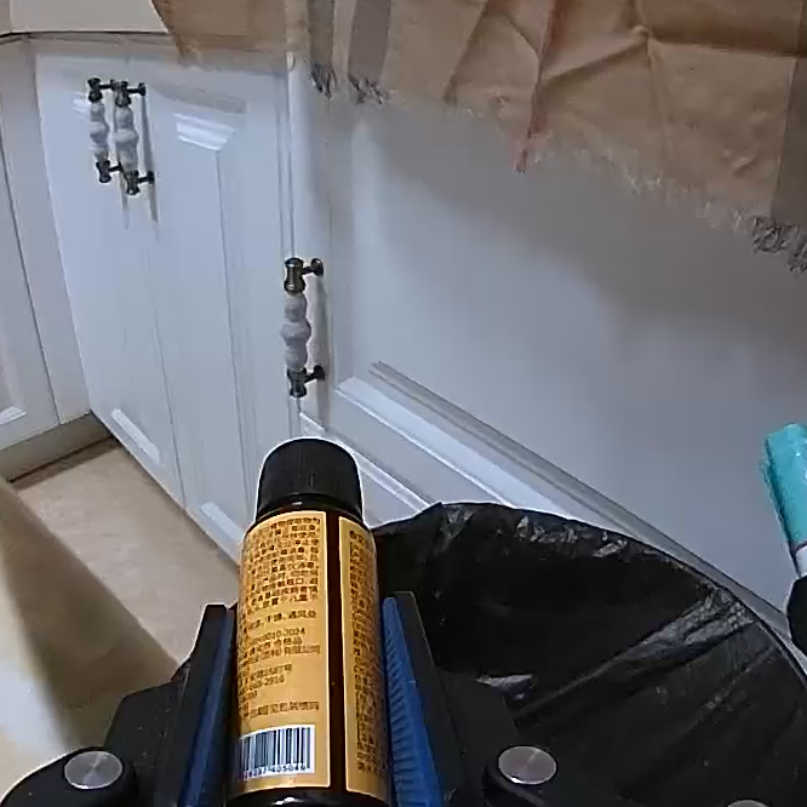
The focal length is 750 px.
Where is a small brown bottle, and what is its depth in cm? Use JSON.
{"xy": [307, 770], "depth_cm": 9.2}
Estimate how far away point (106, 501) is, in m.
1.16
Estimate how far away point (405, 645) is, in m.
0.10
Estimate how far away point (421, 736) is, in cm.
8.7
